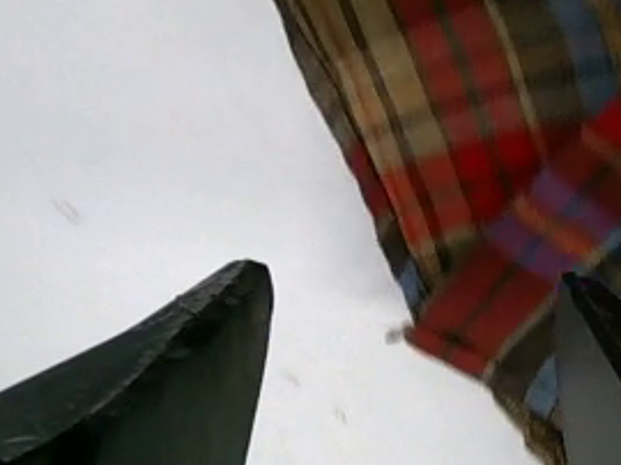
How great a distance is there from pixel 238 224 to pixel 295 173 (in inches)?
0.87

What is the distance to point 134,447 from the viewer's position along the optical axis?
0.301ft

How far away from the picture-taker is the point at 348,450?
23.2cm

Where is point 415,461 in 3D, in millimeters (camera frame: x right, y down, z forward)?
(26, 56, 224)

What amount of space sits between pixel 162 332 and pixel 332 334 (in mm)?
103

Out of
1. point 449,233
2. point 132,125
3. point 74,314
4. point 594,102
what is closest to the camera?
point 594,102

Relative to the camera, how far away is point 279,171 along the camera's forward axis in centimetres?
19.7

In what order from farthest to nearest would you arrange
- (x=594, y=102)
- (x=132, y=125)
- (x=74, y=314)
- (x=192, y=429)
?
(x=74, y=314), (x=132, y=125), (x=594, y=102), (x=192, y=429)

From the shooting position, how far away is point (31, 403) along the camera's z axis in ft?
0.306

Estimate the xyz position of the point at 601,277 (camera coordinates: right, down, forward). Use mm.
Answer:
(54, 8, 163)

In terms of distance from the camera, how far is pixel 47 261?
24.4cm

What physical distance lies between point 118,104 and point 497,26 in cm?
9.1

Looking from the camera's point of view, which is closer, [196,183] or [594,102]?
[594,102]

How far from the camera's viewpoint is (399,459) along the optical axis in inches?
8.89

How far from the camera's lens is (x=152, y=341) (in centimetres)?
11.1

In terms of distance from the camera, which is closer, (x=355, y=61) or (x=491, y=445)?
(x=355, y=61)

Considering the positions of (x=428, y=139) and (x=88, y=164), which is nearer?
(x=428, y=139)

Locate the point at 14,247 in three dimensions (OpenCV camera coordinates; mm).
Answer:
(-75, 4, 246)

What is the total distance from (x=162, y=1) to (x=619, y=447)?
136 mm

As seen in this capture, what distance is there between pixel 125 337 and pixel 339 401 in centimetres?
11.8

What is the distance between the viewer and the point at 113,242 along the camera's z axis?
0.754 ft

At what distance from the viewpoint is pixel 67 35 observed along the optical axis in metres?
0.204

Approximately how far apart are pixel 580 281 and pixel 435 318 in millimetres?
62
